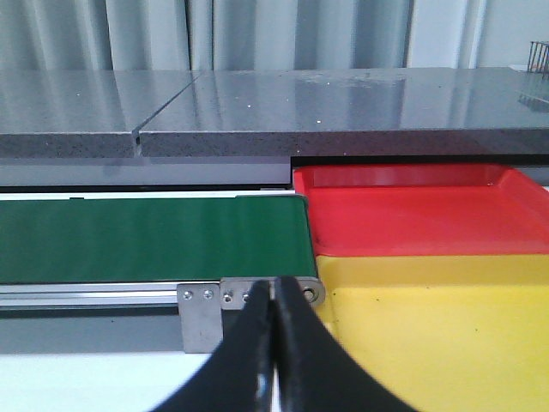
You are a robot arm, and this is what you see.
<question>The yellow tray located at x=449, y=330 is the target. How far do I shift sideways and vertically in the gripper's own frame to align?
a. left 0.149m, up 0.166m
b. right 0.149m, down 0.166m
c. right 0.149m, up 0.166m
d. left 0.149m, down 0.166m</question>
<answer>b. right 0.149m, down 0.166m</answer>
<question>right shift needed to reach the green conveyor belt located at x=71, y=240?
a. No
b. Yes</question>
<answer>a. No</answer>
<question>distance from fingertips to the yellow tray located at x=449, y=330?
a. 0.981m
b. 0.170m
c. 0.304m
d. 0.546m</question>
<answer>c. 0.304m</answer>
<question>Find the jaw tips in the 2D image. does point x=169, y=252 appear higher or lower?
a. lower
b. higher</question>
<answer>b. higher</answer>
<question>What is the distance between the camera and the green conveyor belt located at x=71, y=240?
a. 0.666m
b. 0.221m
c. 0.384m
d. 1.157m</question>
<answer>c. 0.384m</answer>
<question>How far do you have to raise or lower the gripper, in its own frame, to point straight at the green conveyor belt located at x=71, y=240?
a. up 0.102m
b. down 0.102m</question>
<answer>b. down 0.102m</answer>
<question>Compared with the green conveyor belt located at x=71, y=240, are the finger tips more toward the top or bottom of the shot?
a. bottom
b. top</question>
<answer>a. bottom</answer>
